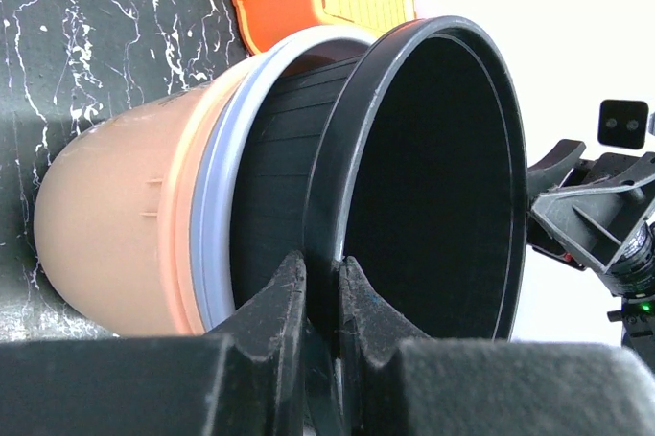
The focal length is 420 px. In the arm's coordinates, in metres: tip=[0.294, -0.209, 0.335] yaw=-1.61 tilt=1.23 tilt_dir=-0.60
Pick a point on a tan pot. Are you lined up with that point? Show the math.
Tan pot: at (132, 203)
Spot straight below the gripper: (226, 254)
Error right in the picture ≈ -0.005 m
Error up in the picture ≈ 0.023 m
Picture right, in the arm's axes = (cos(yaw), sin(yaw)) = (cos(-1.61), sin(-1.61)) = (-0.039, -0.999)
Picture up, in the arm's axes = (-sin(yaw), cos(yaw)) = (0.999, -0.039)
Move = error right · picture right + error up · picture up = -0.005 · (-0.039, -0.999) + 0.023 · (0.999, -0.039) = (0.023, 0.004) m
Target = tip + move = (0.294, -0.209) + (0.023, 0.004) = (0.317, -0.205) m
Length of the move = √(0.023² + 0.004²) = 0.023 m
Lined up (within 0.02 m)? 0.023 ≥ 0.02, so no
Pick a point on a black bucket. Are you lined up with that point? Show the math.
Black bucket: at (381, 179)
Spot straight below the gripper: (226, 254)
Error right in the picture ≈ 0.147 m
Error up in the picture ≈ 0.047 m
Picture right, in the arm's axes = (cos(yaw), sin(yaw)) = (cos(-1.61), sin(-1.61)) = (-0.039, -0.999)
Picture up, in the arm's axes = (-sin(yaw), cos(yaw)) = (0.999, -0.039)
Move = error right · picture right + error up · picture up = 0.147 · (-0.039, -0.999) + 0.047 · (0.999, -0.039) = (0.041, -0.149) m
Target = tip + move = (0.294, -0.209) + (0.041, -0.149) = (0.335, -0.358) m
Length of the move = √(0.041² + (-0.149)²) = 0.155 m
Lined up (within 0.02 m)? 0.155 ≥ 0.02, so no
